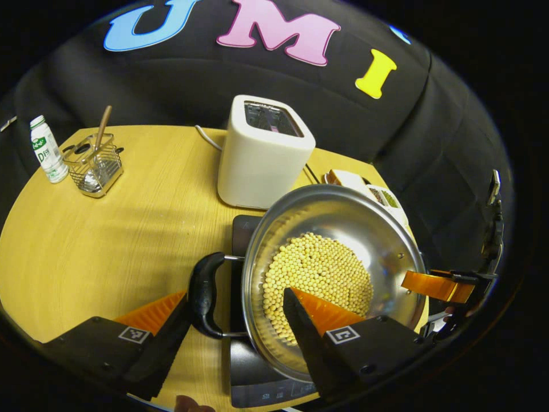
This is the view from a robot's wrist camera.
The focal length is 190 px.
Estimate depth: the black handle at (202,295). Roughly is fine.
116 millimetres
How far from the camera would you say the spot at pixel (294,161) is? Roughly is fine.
262 millimetres
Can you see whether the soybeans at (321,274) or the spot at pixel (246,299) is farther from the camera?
The soybeans at (321,274)
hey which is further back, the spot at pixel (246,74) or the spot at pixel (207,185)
The spot at pixel (246,74)
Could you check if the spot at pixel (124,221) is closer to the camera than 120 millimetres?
No
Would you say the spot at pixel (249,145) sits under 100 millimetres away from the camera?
No
